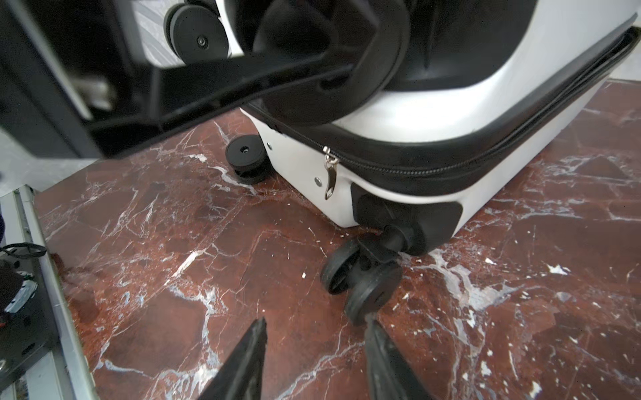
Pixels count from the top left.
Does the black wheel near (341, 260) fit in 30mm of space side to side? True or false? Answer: true
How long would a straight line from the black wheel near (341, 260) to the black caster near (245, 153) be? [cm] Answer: The black wheel near (341, 260) and the black caster near (245, 153) sit about 21.8cm from each other.
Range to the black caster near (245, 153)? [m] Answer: The depth of the black caster near (245, 153) is 0.321m.
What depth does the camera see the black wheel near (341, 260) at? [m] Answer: The estimated depth of the black wheel near (341, 260) from the camera is 0.170m.
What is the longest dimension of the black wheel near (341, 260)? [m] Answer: Physically, the black wheel near (341, 260) is about 0.040m in length.
